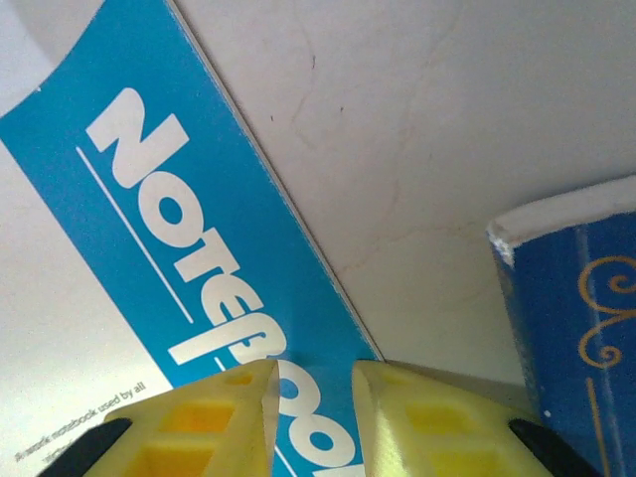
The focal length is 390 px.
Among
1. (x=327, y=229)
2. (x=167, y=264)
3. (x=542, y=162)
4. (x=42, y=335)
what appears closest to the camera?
(x=542, y=162)

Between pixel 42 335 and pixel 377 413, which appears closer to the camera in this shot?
pixel 377 413

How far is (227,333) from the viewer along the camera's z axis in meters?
0.10

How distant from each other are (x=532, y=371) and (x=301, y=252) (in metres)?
0.05

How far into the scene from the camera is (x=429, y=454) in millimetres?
56

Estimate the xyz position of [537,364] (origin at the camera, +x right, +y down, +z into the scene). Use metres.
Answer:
(0.036, 0.020, 0.063)

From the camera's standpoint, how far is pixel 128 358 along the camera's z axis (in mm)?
125

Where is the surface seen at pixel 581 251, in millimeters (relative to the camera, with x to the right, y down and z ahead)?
(37, 2, 54)

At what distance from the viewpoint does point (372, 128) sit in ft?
0.21

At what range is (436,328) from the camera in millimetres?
77

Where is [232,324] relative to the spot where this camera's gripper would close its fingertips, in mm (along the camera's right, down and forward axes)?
(-23, -11, 7)

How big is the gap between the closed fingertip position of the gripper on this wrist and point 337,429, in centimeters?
2.0

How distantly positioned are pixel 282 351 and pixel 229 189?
0.04 m

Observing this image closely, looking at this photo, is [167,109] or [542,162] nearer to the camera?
[542,162]

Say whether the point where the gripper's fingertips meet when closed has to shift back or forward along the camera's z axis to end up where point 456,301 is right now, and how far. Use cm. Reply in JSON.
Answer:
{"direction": "back", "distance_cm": 2.1}

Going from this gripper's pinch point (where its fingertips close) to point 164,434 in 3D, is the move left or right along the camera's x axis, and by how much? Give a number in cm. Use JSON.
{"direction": "left", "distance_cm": 2.5}

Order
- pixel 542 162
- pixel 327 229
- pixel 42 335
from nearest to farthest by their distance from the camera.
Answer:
pixel 542 162
pixel 327 229
pixel 42 335

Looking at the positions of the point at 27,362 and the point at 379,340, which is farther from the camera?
the point at 27,362

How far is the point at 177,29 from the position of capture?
0.07m

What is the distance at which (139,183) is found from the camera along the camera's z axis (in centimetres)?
9.4

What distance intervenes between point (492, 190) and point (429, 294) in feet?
0.08

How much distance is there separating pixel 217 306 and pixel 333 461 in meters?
0.06

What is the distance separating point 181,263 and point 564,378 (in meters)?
0.09

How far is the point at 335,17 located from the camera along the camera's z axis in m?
0.06

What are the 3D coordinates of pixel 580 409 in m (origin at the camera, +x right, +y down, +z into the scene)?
(0.043, 0.028, 0.063)

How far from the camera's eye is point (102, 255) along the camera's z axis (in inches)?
4.37

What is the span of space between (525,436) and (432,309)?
0.083 ft
